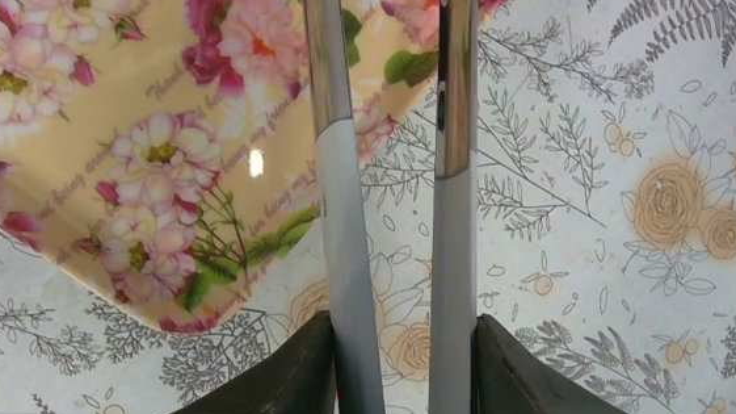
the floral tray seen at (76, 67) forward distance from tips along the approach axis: 90 millimetres
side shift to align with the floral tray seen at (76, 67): left 112 millimetres
